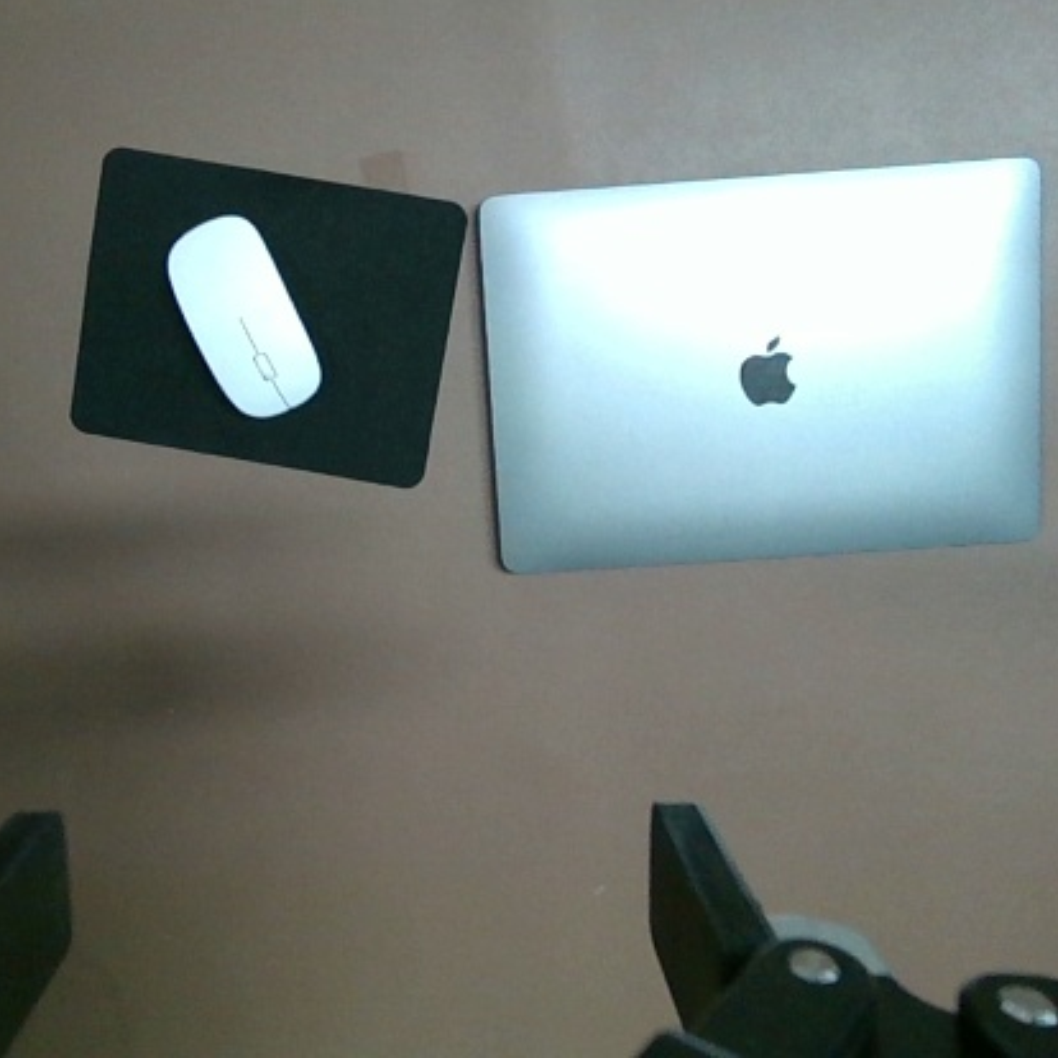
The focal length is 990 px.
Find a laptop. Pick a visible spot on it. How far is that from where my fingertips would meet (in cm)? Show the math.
Where the fingertips would meet: at (364, 830), depth ~ 16.4 cm
Laptop: at (757, 366), depth ~ 54.7 cm
Forward = object depth - fingertip depth = 54.7 - 16.4 = 38.3 cm
Right of the fingertips ~ 19.3 cm
Down from the fingertips ~ -11.1 cm
Distance = sqrt(forward**2 + right**2 + down**2) = sqrt(38.3**2 + 19.3**2 + (-11.1)**2) = 44.3 cm
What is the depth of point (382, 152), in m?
0.545
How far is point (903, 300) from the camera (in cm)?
54.0
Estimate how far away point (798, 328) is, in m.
0.544
